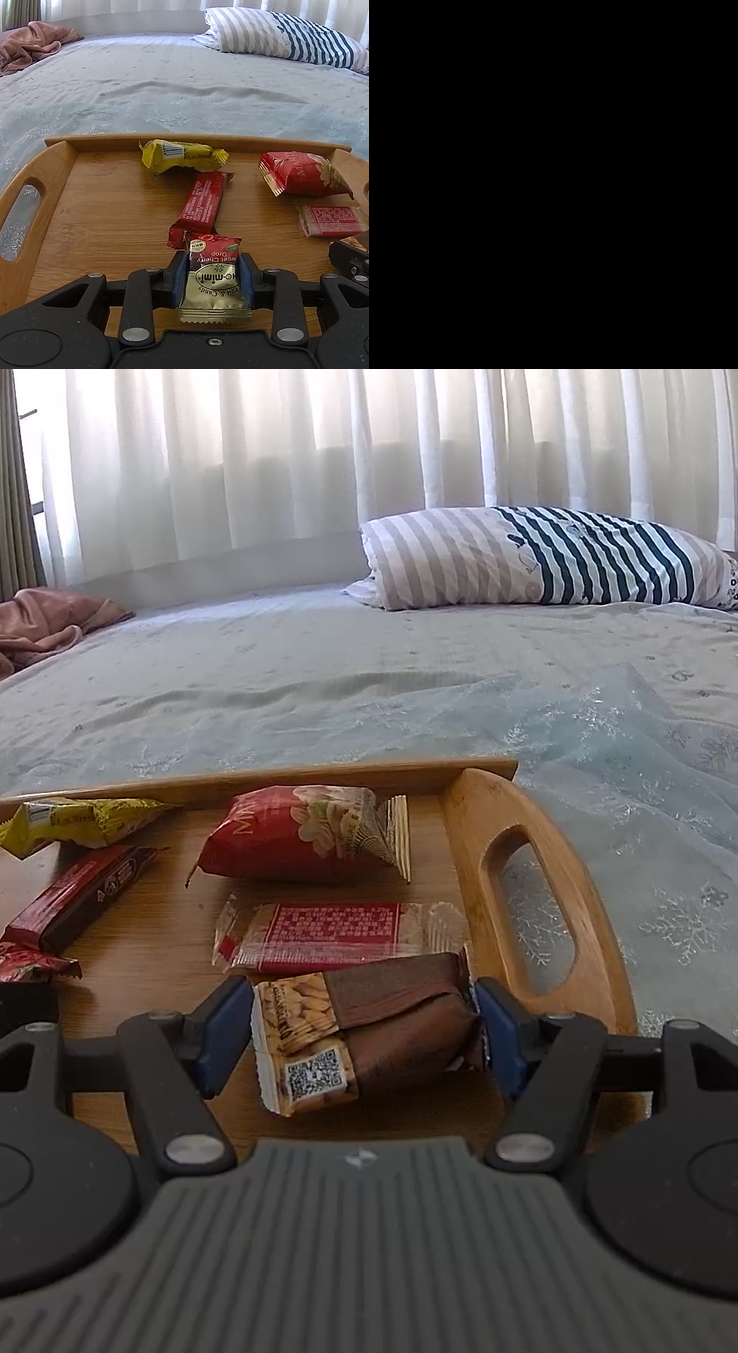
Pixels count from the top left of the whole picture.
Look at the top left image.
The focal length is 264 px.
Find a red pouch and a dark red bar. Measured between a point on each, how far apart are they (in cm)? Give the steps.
Red pouch: at (301, 179), depth ≈ 21.7 cm
Dark red bar: at (204, 202), depth ≈ 20.0 cm
Gap in the image plane ≈ 8.4 cm
Depth gap = 21.7 - 20.0 = 1.7 cm
Distance = √(gap in the image plane² + depth gap²) = √(8.4² + 1.7²) = 8.6 cm
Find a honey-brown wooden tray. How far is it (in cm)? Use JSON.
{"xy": [51, 170], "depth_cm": 20.9}
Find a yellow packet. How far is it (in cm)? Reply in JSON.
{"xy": [181, 153], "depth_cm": 21.2}
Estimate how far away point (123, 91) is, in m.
0.426
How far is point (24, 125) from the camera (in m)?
0.288
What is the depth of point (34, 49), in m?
0.680
